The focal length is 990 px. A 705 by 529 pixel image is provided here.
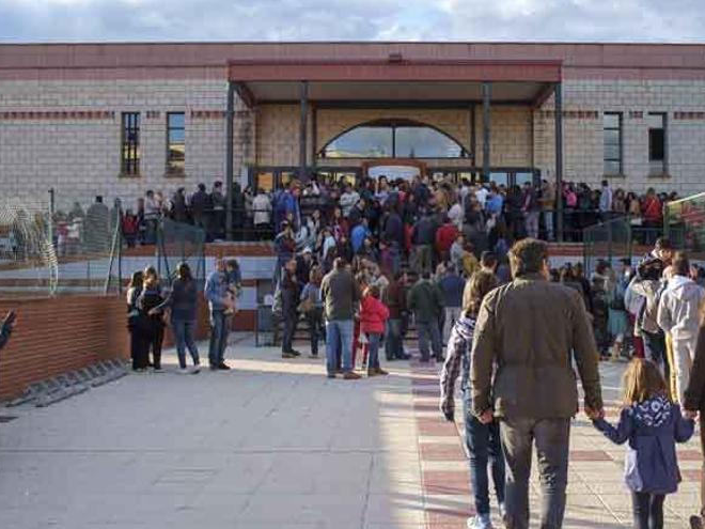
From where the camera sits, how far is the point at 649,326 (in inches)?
399

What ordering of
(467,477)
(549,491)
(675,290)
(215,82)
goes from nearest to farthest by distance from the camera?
1. (549,491)
2. (467,477)
3. (675,290)
4. (215,82)

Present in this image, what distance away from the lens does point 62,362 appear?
1401cm

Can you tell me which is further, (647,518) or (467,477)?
(467,477)

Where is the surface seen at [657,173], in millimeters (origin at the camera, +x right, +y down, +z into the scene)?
(9385, -2795, 30334)

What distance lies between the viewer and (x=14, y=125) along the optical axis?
30.9 meters

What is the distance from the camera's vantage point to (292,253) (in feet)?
72.5

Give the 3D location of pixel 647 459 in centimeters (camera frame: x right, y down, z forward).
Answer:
(162, 107, 542)

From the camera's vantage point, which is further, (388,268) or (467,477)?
(388,268)

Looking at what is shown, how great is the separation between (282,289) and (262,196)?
310 inches

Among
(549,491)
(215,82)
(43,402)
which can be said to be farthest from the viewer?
(215,82)

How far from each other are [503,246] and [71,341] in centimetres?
1091

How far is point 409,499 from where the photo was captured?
695cm

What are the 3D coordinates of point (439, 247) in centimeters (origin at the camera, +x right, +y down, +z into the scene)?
(188, -37, 2142)

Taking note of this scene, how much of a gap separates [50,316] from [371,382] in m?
4.47

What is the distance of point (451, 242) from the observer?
2131cm

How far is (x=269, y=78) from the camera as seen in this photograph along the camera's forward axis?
26450 millimetres

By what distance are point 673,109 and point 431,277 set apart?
14729 millimetres

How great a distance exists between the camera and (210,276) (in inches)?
624

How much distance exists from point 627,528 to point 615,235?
14486 millimetres

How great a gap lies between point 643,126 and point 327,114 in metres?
9.72

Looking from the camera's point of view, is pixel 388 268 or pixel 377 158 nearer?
pixel 388 268

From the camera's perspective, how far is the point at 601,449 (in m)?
8.74
